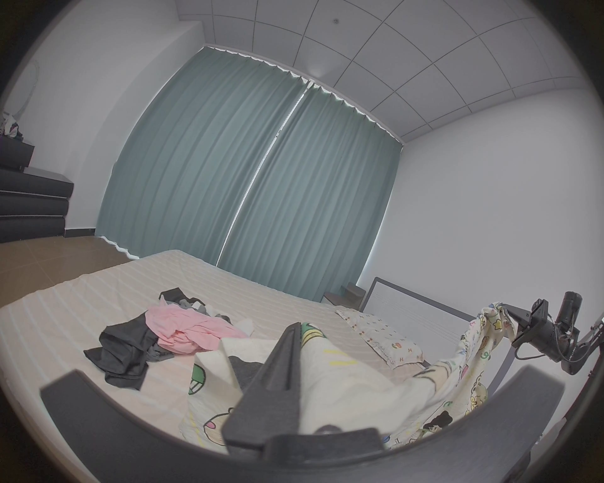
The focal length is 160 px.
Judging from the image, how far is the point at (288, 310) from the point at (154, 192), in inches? roughly 69.0 in
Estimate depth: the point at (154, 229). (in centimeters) roughly 133.1 cm
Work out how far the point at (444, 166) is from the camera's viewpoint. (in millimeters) roughly 1287 mm
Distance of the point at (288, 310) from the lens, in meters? roughly 1.093 m
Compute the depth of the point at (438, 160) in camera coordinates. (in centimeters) roughly 137.2 cm
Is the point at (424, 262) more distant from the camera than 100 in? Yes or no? no
